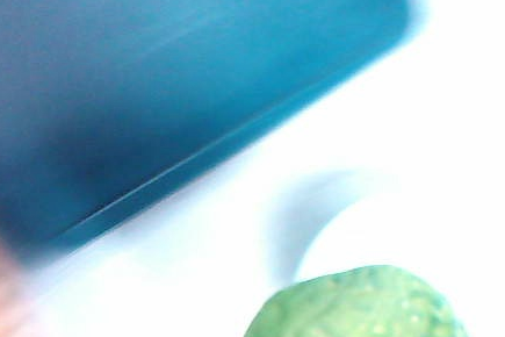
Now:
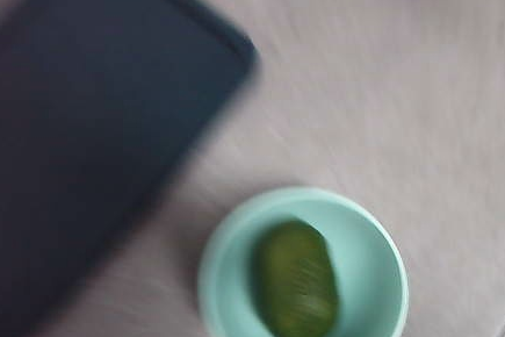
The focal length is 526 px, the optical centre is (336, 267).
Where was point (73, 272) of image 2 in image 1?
[141, 188]
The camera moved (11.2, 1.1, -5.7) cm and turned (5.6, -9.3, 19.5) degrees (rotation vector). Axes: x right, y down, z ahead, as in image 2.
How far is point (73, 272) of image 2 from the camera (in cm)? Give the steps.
In image 1: (141, 188)
Lens distortion: small
Without the rotation = (141, 188) rotated by (-5.6, 9.3, -19.5) degrees = (227, 293)
Disparity in x = 227 − 73 = 154 px
Pixels from centre = 227 − 336 = -109 px
Depth = (focal length × move right − pixels from centre × move ahead) ÷ disparity = (526 × 11.2 − (-109) × (-5.7)) ÷ 154 = (5891.2 − 621.3) ÷ 154 = 5269.9 ÷ 154 = 34.2 cm
